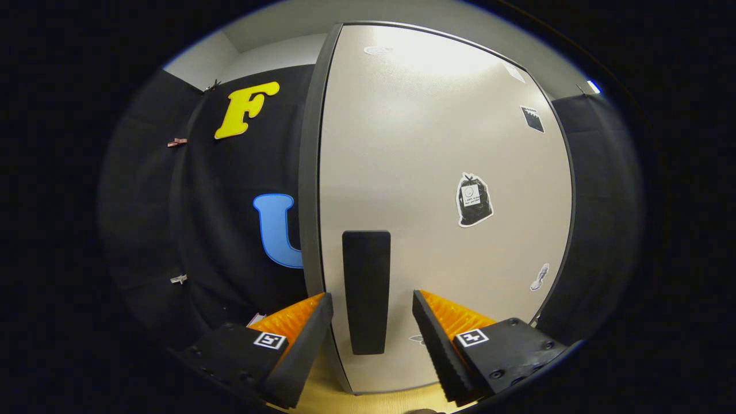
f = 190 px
Where along the depth axis is the shoe cabinet door at (437,190), counting from the camera? -> approximately 0.161 m
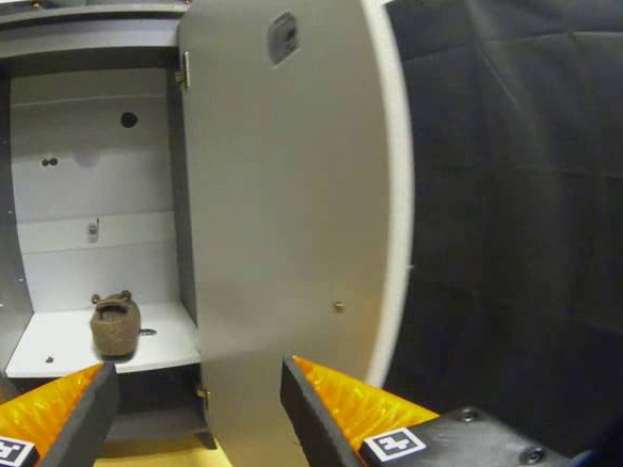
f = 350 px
Where along the depth axis is the cabinet shelf at (64,349), counting from the camera? -> approximately 0.458 m
